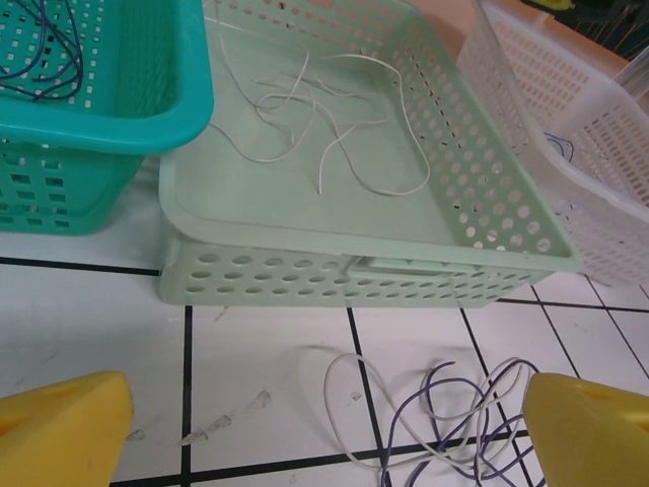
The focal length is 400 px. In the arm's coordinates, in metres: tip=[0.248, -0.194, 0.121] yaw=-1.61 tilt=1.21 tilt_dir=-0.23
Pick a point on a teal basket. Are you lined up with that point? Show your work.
Teal basket: pixel (152, 45)
Going straight down, the gripper lands at: (210, 478)
Error right in the image ≈ -0.082 m
Error up in the image ≈ 0.177 m
Image right, in the arm's axes = (cos(yaw), sin(yaw)) = (cos(-1.61), sin(-1.61)) = (-0.039, -0.999)
Image up, in the arm's axes = (-sin(yaw), cos(yaw)) = (0.999, -0.039)
Move = error right · image right + error up · image up = -0.082 · (-0.039, -0.999) + 0.177 · (0.999, -0.039) = (0.180, 0.075) m
Target = tip + move = (0.248, -0.194) + (0.180, 0.075) = (0.428, -0.119) m
Length of the move = √(0.180² + 0.075²) = 0.195 m
Lined up (within 0.02 m)? 0.195 ≥ 0.02, so no
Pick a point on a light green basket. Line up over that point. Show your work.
Light green basket: pixel (256, 237)
Going straight down, the gripper lands at: (210, 478)
Error right in the image ≈ -0.015 m (measured parallel to the ground, though from here the point appears right of the landing spot)
Error up in the image ≈ 0.066 m
Image right, in the arm's axes = (cos(yaw), sin(yaw)) = (cos(-1.61), sin(-1.61)) = (-0.039, -0.999)
Image up, in the arm's axes = (-sin(yaw), cos(yaw)) = (0.999, -0.039)
Move = error right · image right + error up · image up = -0.015 · (-0.039, -0.999) + 0.066 · (0.999, -0.039) = (0.067, 0.012) m
Target = tip + move = (0.248, -0.194) + (0.067, 0.012) = (0.315, -0.182) m
Length of the move = √(0.067² + 0.012²) = 0.068 m
Lined up already (within 0.02 m)? 0.068 ≥ 0.02, so no
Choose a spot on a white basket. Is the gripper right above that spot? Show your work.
White basket: pixel (598, 192)
Going straight down, the gripper lands at: (210, 478)
Error right in the image ≈ 0.216 m
Error up in the image ≈ 0.177 m
Image right, in the arm's axes = (cos(yaw), sin(yaw)) = (cos(-1.61), sin(-1.61)) = (-0.039, -0.999)
Image up, in the arm's axes = (-sin(yaw), cos(yaw)) = (0.999, -0.039)
Move = error right · image right + error up · image up = 0.216 · (-0.039, -0.999) + 0.177 · (0.999, -0.039) = (0.168, -0.223) m
Target = tip + move = (0.248, -0.194) + (0.168, -0.223) = (0.416, -0.417) m
Length of the move = √(0.168² + (-0.223)²) = 0.279 m
Lined up (within 0.02 m)? 0.279 ≥ 0.02, so no
